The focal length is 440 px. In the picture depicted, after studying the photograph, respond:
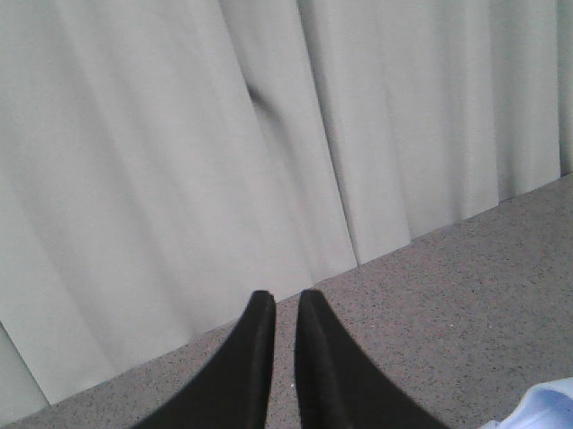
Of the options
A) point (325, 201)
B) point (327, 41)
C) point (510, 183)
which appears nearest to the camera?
point (327, 41)

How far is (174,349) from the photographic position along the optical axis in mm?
597

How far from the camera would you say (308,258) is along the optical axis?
62.6 centimetres

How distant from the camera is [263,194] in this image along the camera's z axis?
1.835 ft

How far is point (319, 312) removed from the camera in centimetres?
9.9

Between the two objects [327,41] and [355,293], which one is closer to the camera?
[327,41]

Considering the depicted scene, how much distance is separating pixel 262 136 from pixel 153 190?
0.473 feet

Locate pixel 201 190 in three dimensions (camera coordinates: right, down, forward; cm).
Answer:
(-10.2, -2.9, 53.2)

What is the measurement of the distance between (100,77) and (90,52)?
0.025 meters

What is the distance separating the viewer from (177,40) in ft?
1.531

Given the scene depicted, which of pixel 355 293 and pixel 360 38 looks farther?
pixel 355 293

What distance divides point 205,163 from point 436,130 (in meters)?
0.336

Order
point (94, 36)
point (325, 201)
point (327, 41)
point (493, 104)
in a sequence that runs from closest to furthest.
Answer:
point (94, 36) < point (327, 41) < point (325, 201) < point (493, 104)

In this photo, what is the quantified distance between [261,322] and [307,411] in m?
0.019

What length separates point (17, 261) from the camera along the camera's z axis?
47.8cm

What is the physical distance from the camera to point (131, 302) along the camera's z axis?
54.8 centimetres

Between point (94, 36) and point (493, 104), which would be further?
point (493, 104)

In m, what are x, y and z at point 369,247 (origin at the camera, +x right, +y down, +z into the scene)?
(0.123, 0.049, 0.656)

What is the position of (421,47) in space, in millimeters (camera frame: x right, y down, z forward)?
(178, -222, 584)

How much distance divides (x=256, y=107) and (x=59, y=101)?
8.27 inches

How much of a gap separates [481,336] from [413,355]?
0.260 feet

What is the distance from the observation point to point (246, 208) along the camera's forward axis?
0.559 meters

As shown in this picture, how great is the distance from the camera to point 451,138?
0.651 metres
